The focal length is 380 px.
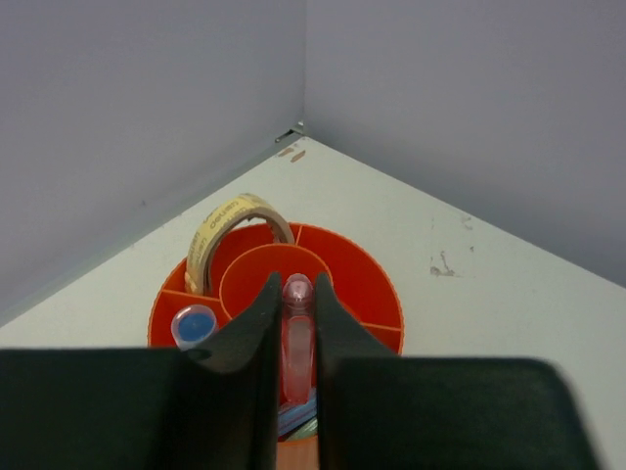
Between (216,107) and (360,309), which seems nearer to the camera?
(360,309)

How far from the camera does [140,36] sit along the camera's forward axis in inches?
12.73

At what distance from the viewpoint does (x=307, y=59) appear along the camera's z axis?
51.1 cm

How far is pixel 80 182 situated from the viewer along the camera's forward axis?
0.34 meters

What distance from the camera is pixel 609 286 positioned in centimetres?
36.8

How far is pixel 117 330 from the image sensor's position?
313mm

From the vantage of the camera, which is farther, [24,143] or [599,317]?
[599,317]

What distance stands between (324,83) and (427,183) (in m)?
0.19

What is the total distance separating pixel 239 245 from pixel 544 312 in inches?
11.02

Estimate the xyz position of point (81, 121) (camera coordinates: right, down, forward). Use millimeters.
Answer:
(-200, -98, 318)

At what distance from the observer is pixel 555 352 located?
315 millimetres

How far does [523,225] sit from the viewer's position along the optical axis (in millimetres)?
434

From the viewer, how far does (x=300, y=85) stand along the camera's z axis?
20.99 inches

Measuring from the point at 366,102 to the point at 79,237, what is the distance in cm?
36.1

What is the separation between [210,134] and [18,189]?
199mm

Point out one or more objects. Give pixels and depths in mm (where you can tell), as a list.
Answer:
- tub [377, 288]: 252 mm
- tan band [232, 222]
- small clear glue bottle [295, 344]

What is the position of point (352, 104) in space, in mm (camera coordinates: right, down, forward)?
(44, -176, 501)

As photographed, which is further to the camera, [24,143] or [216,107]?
[216,107]
